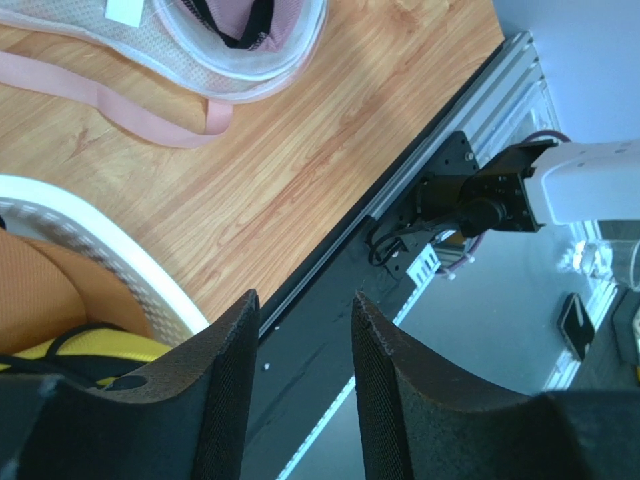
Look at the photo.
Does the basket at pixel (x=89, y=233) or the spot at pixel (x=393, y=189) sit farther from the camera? That's the spot at pixel (x=393, y=189).
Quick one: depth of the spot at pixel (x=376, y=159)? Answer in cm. Depth: 47.3 cm.
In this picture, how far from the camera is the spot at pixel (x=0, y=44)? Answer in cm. It's about 26.9 cm away.
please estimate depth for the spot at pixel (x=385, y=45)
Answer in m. I'd estimate 0.464 m.
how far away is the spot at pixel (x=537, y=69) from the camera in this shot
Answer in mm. It's 639 mm away.
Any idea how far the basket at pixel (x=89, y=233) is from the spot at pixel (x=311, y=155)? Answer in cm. Approximately 23.4 cm.
